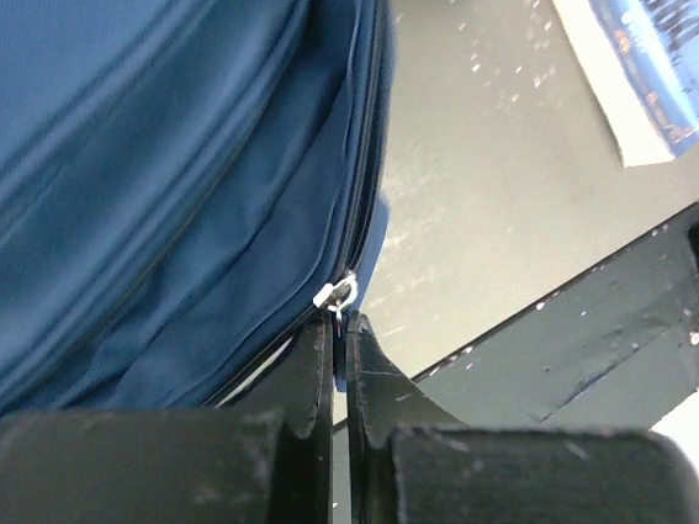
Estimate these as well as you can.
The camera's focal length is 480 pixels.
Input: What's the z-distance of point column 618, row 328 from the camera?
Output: Approximately 30.0 cm.
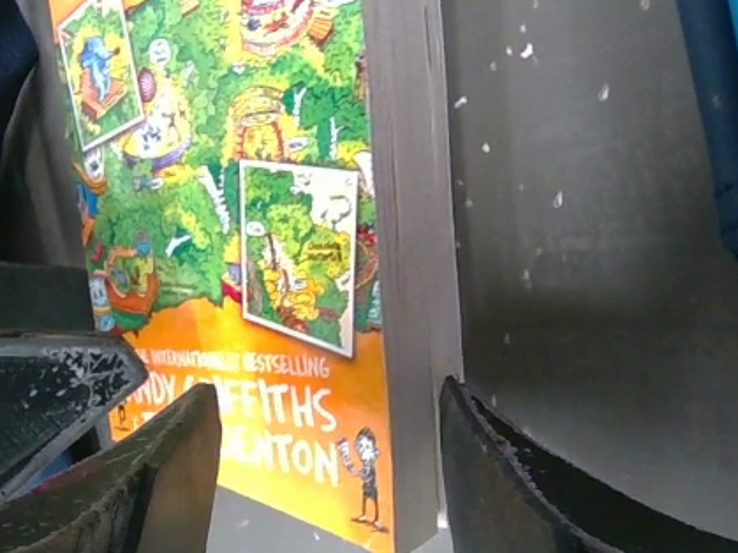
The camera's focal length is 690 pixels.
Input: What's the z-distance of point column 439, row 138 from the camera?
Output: Approximately 14.8 cm.
